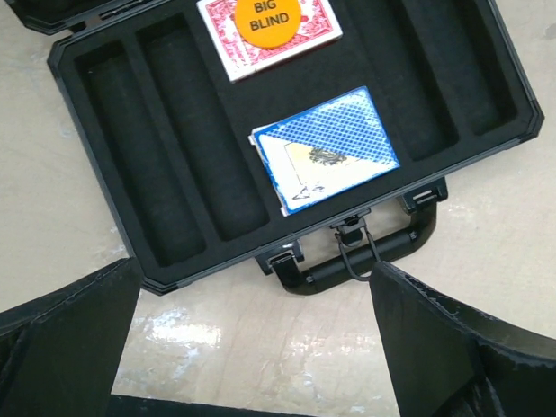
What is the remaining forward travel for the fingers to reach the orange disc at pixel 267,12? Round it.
roughly 21 cm
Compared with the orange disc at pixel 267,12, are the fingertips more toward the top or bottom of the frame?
bottom
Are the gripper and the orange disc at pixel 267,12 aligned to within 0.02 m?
yes
